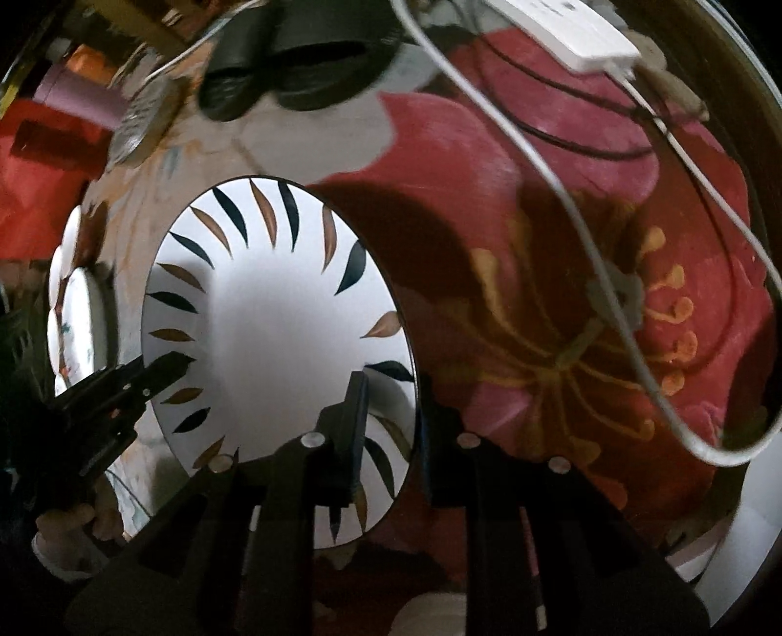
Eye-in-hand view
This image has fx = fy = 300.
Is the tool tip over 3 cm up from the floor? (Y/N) Y
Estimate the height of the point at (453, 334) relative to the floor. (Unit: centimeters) 0.0 cm
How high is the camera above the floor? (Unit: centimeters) 17.1 cm
